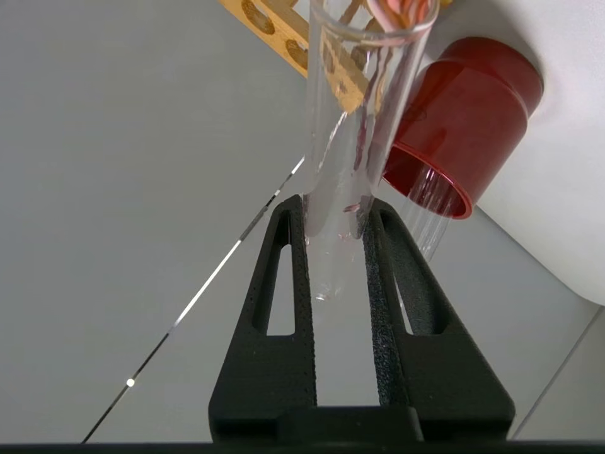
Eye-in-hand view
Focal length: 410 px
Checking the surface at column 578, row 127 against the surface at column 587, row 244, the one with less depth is the surface at column 578, row 127.
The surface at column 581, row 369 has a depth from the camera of fifty-two centimetres.
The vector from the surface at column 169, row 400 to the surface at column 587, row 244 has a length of forty-five centimetres.
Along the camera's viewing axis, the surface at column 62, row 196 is forty centimetres out.
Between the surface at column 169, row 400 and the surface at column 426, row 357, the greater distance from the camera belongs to the surface at column 169, row 400.
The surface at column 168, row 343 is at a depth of forty-three centimetres.
